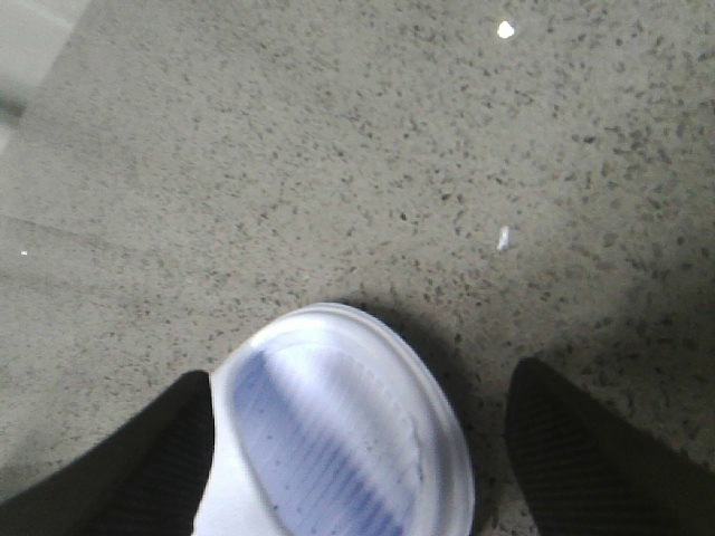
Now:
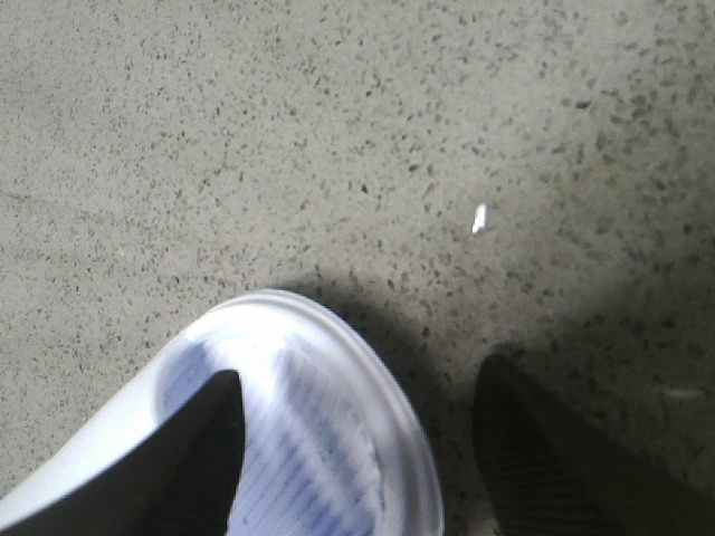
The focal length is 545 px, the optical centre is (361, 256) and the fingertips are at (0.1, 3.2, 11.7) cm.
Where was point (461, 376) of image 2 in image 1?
[490, 376]
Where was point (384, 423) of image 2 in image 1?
[424, 414]
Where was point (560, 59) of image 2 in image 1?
[569, 102]
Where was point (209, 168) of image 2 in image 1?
[267, 203]
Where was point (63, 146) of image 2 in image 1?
[136, 189]
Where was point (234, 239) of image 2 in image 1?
[288, 264]
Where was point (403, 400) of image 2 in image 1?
[442, 396]
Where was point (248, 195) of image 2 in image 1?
[301, 226]
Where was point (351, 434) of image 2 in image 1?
[393, 422]
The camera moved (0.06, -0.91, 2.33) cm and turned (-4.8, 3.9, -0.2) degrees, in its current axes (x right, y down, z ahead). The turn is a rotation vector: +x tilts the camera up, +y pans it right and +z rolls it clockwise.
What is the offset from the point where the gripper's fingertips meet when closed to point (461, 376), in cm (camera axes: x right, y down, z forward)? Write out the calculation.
Same point in image 1: (490, 376)
Lens distortion: small
With the camera's turn undone = (490, 376) rotated by (4.8, -3.9, 0.2) degrees = (449, 328)
Shift in y = 328 - 376 = -48 px
Pixels from centre = 328 - 256 = 72 px
Depth = (focal length × move down - pixels from centre × move ahead) / shift = (545 × (-0.91) - 72 × 2.33) / (-48) = (-495.95 - 167.76) / (-48) = -663.71 / (-48) = 13.8 cm
Right of the camera = (x - centre x) × depth / focal length = (461 - 361) × 13.8 / 545 = 2.5 cm
Down from the camera = (y - centre y) × depth / focal length = (376 - 256) × 13.8 / 545 = 3.0 cm
Offset = (right, down, depth) - fingertips = (2.5, 3.0, 13.8) - (0.1, 3.2, 11.7) = (2.4, -0.2, 2.1) cm
If I closed now, would that point be between the fingertips? no
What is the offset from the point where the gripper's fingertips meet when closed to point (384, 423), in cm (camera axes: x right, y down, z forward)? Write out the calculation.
Same point in image 1: (424, 414)
Lens distortion: small
With the camera's turn undone = (424, 414) rotated by (4.8, -3.9, 0.2) degrees = (385, 365)
Shift in y = 365 - 423 = -58 px
Pixels from centre = 365 - 256 = 109 px
Depth = (focal length × move down - pixels from centre × move ahead) / shift = (545 × (-0.91) - 109 × 2.33) / (-58) = (-495.95 - 253.97) / (-58) = -749.92 / (-58) = 12.9 cm
Right of the camera = (x - centre x) × depth / focal length = (384 - 361) × 12.9 / 545 = 0.5 cm
Down from the camera = (y - centre y) × depth / focal length = (423 - 256) × 12.9 / 545 = 4.0 cm
Offset = (right, down, depth) - fingertips = (0.5, 4.0, 12.9) - (0.1, 3.2, 11.7) = (0.4, 0.8, 1.2) cm
If I closed now, would that point be between the fingertips? maybe
